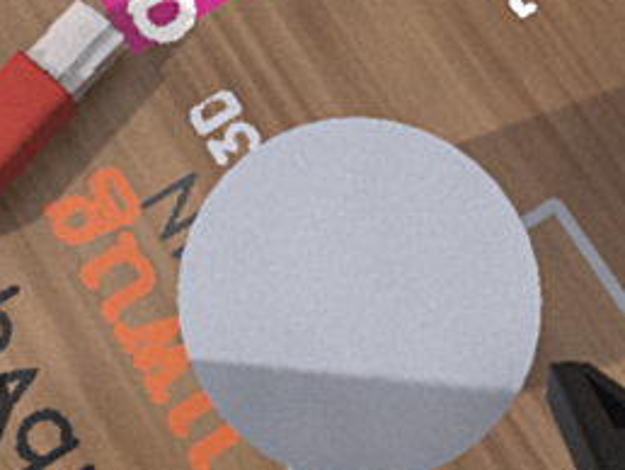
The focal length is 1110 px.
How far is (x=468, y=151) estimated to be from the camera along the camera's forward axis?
0.219m

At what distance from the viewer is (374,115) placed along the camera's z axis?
8.59 inches

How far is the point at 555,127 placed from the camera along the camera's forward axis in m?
0.221

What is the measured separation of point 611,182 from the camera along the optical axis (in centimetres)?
22.0

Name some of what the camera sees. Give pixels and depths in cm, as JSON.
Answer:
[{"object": "cylinder", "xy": [359, 301], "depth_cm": 14.7}]

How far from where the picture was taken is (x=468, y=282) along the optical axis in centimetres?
14.9
